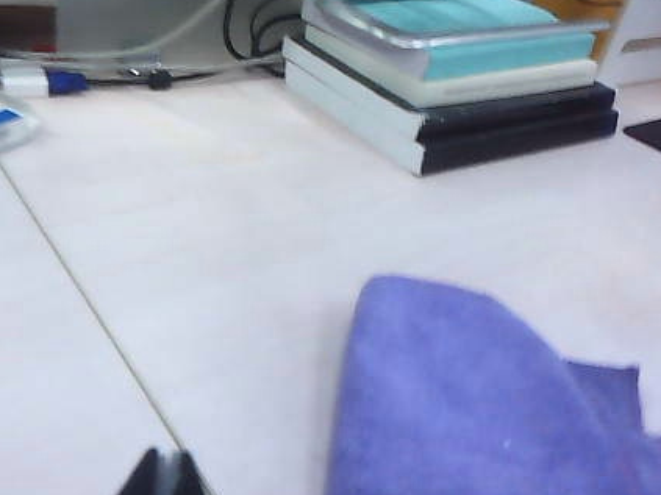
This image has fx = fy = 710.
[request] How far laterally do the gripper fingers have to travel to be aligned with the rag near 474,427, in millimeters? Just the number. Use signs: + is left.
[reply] -124
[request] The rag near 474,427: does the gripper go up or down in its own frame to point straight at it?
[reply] down
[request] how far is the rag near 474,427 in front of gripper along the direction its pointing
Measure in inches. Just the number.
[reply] 7.3
